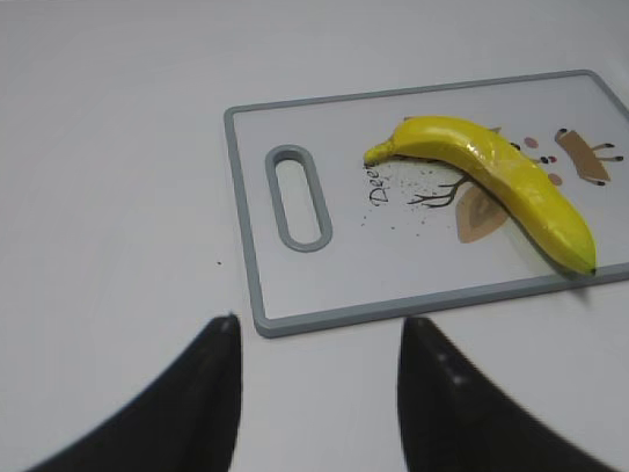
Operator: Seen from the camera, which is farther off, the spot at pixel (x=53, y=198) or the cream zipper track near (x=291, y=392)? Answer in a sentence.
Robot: I don't see any cream zipper track in this image.
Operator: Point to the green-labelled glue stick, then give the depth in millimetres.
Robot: No green-labelled glue stick in view, so I can't say.
Operator: Find the depth of the cutting board near (x=285, y=318). Tell me briefly.
Robot: 372 mm, roughly.
